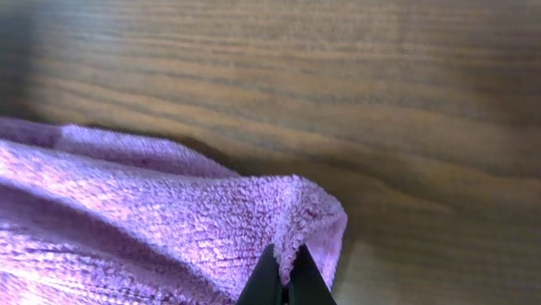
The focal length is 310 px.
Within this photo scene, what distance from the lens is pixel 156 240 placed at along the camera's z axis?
0.534 feet

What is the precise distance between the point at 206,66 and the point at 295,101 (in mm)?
63

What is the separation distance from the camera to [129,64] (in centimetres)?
21.2

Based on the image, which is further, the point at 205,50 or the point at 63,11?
the point at 63,11

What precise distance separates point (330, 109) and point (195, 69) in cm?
8.9

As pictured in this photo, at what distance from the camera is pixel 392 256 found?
0.14 meters

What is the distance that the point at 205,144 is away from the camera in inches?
7.19

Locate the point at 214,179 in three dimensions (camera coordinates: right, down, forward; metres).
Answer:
(-0.029, 0.014, 0.167)

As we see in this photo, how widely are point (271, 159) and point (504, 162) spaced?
0.11 m

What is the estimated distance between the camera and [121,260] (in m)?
0.16

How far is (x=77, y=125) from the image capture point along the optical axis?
8.17 inches

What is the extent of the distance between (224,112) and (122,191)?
0.231 feet

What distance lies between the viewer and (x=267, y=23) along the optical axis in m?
0.20

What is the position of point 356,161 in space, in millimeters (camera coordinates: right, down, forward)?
(44, 5, 160)

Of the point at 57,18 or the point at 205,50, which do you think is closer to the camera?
the point at 205,50

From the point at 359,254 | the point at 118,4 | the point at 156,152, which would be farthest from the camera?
the point at 118,4

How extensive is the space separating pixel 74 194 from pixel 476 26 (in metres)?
0.24

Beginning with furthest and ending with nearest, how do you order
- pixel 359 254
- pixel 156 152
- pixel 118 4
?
pixel 118 4
pixel 156 152
pixel 359 254

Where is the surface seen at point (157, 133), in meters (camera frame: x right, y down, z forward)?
(-0.068, -0.011, 0.192)

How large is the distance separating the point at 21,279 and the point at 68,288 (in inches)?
1.30

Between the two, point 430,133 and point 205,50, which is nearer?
point 430,133

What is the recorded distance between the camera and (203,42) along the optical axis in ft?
0.67

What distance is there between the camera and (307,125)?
17.1 centimetres
